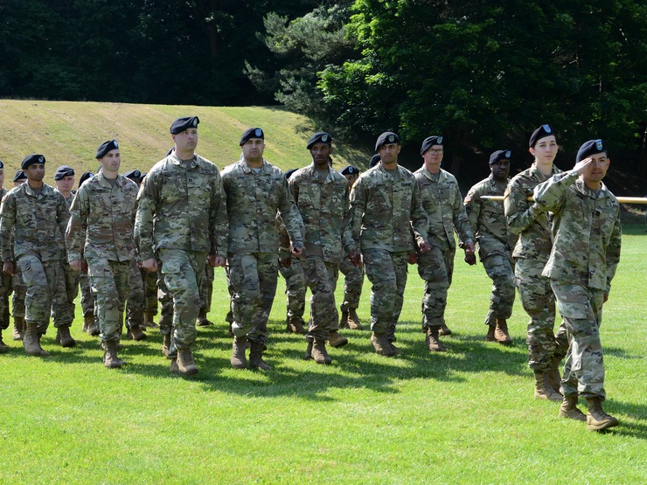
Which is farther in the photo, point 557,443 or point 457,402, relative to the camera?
point 457,402

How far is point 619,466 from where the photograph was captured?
18.7 feet

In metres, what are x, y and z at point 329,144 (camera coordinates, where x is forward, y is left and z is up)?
(9.91, -0.07, 1.14)

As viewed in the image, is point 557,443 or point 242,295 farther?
point 242,295

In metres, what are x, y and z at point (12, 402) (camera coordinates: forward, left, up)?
(7.80, 2.81, -1.45)

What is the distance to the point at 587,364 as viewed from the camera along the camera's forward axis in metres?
6.55

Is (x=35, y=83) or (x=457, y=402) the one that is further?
(x=35, y=83)

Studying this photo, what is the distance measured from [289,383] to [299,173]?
2780 mm

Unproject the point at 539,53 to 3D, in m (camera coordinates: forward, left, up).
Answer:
(40.32, -10.31, 9.00)

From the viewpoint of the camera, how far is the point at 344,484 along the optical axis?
5405 mm

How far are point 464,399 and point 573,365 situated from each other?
1.27 m

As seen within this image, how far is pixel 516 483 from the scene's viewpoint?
17.6 ft

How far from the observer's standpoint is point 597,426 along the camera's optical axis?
6.51 m

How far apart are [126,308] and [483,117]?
2942 cm

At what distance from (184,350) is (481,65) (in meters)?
32.3

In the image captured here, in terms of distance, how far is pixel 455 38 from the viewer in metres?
37.8

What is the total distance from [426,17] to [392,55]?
257 centimetres

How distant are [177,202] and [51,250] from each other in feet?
9.04

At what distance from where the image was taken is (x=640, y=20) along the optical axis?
4053 cm

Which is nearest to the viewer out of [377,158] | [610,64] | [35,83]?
[377,158]

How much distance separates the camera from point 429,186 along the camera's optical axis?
10694 millimetres

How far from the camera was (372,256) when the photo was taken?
986 cm

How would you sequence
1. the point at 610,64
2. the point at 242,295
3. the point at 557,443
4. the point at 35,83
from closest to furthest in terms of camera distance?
the point at 557,443 → the point at 242,295 → the point at 610,64 → the point at 35,83
